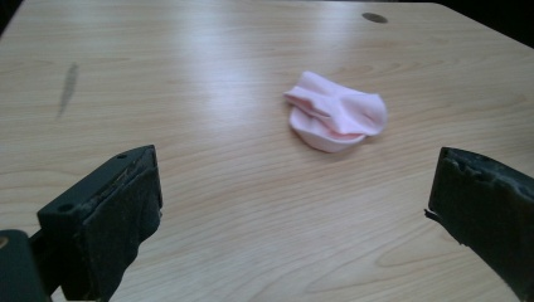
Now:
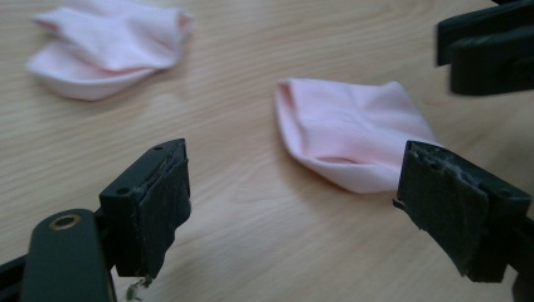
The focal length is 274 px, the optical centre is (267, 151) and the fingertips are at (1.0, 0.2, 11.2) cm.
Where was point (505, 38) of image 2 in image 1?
out of view
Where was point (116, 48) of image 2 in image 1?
[340, 118]
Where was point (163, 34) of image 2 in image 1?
[372, 112]
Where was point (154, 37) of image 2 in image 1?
[365, 113]
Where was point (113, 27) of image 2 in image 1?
[334, 103]
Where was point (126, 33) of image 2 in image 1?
[342, 109]
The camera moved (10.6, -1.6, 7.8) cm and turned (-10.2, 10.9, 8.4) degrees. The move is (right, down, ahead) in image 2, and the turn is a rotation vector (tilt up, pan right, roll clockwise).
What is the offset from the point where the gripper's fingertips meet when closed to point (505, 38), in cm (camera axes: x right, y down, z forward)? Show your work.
Same point in image 1: out of view, so can't triangulate
Depth: about 10.8 cm
Right of the camera = (x - centre x) * depth / focal length = (505 - 267) * 10.8 / 274 = 9.4 cm
Down from the camera = (y - centre y) * depth / focal length = (38 - 151) * 10.8 / 274 = -4.5 cm
Offset = (right, down, depth) - fingertips = (9.4, -4.5, 10.8) - (1.0, 0.2, 11.2) = (8.4, -4.7, -0.4) cm
If I closed now, would that point be between the fingertips? no
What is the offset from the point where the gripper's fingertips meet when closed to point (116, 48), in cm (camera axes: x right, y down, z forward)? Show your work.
Same point in image 1: (340, 118)
Lens distortion: small
Corrected for the turn = (340, 118) rotated by (10.2, -10.9, -8.4) degrees = (279, 62)
Disparity in x = 279 - 116 = 163 px
Pixels from centre = 279 - 267 = 12 px
Depth = (focal length * move right - pixels from centre * move ahead) / disparity = (274 * 10.6 - 12 * 7.8) / 163 = (2904.4 - 93.6) / 163 = 2810.8 / 163 = 17.2 cm
Right of the camera = (x - centre x) * depth / focal length = (116 - 267) * 17.2 / 274 = -9.5 cm
Down from the camera = (y - centre y) * depth / focal length = (48 - 151) * 17.2 / 274 = -6.5 cm
Offset = (right, down, depth) - fingertips = (-9.5, -6.5, 17.2) - (1.0, 0.2, 11.2) = (-10.5, -6.7, 6.0) cm
If I closed now, would that point be between the fingertips? no
